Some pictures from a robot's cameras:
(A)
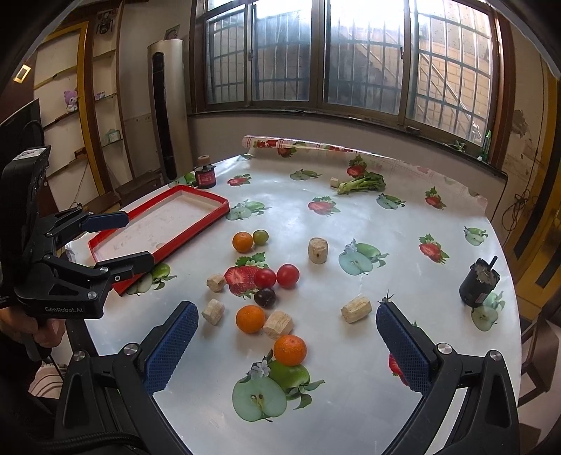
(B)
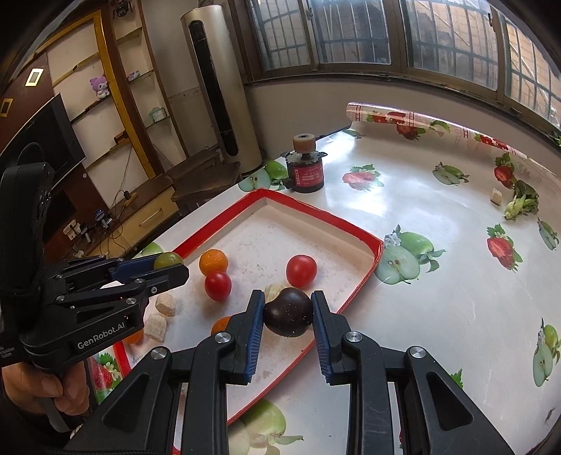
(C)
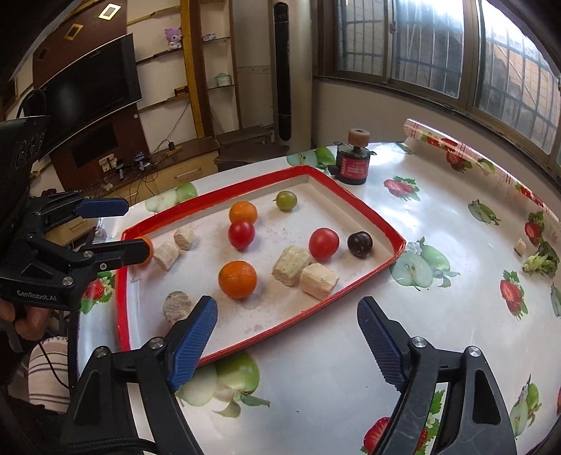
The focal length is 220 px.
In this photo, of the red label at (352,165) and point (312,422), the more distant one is the red label at (352,165).
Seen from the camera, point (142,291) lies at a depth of 20.3 centimetres.
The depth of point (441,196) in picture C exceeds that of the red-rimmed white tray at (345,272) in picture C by 10.4 centimetres.
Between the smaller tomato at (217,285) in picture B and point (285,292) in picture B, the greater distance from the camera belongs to the smaller tomato at (217,285) in picture B.
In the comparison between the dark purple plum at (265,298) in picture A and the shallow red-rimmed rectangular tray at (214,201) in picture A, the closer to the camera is the dark purple plum.
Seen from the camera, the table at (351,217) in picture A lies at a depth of 45.5 centimetres.
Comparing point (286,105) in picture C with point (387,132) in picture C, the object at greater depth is point (286,105) in picture C.
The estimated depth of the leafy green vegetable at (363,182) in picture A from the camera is 54.9 centimetres.
